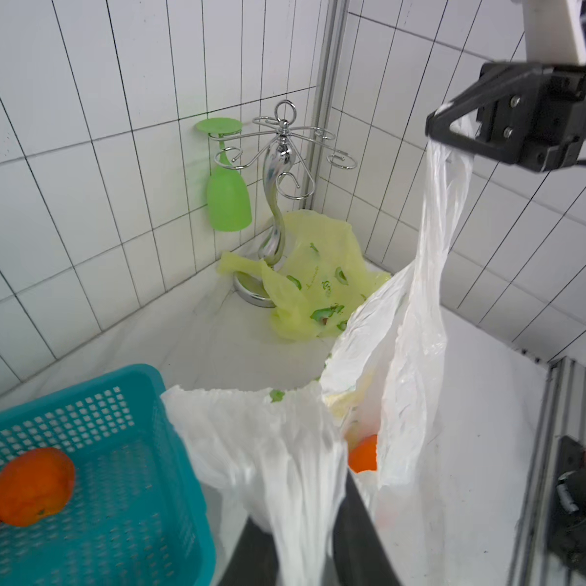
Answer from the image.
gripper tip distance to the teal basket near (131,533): 434 mm
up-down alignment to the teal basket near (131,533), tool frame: 338 mm down
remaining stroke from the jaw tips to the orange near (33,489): 168 mm
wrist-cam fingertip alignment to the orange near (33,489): 296 mm left and 253 mm down
